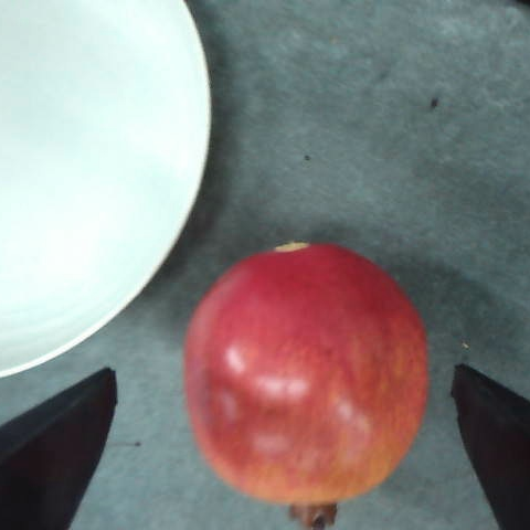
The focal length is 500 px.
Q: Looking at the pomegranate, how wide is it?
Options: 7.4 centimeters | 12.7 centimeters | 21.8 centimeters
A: 7.4 centimeters
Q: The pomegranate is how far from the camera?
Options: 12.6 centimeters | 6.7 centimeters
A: 12.6 centimeters
